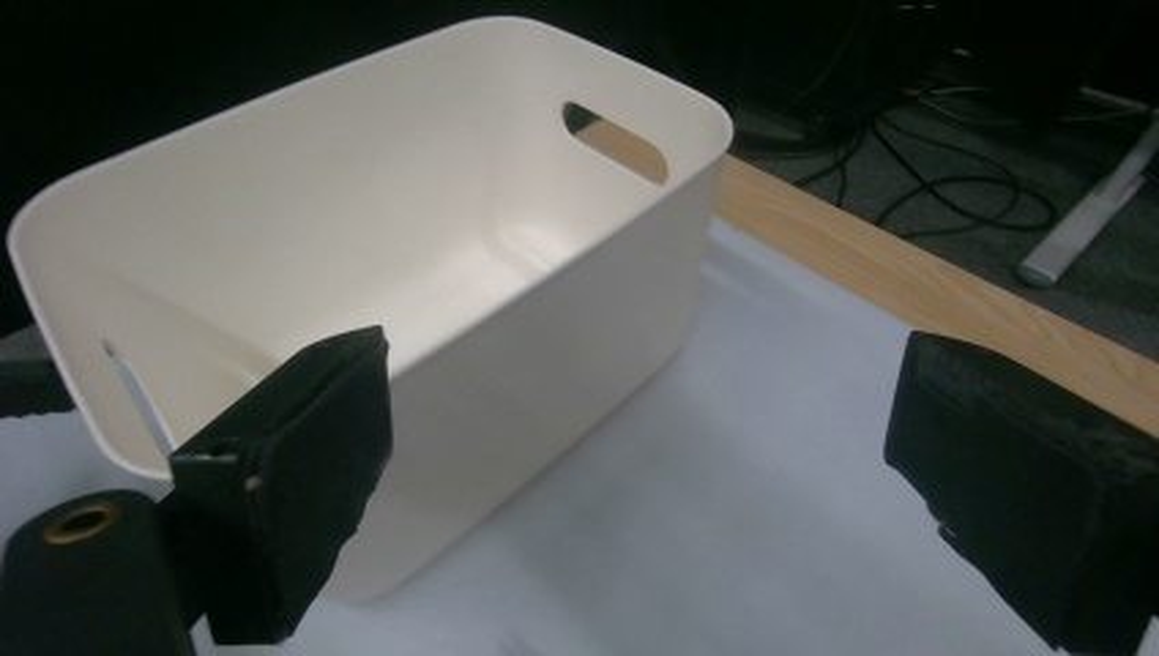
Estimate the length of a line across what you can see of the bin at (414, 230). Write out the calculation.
True span ≈ 22.7 cm
Edges: (322, 74), (499, 503)
Span in pixels = √((499 − 322)² + (503 − 74)²) = 464 px
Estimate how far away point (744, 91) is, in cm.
148.9
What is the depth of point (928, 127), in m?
1.595
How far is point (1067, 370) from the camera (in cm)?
36.5
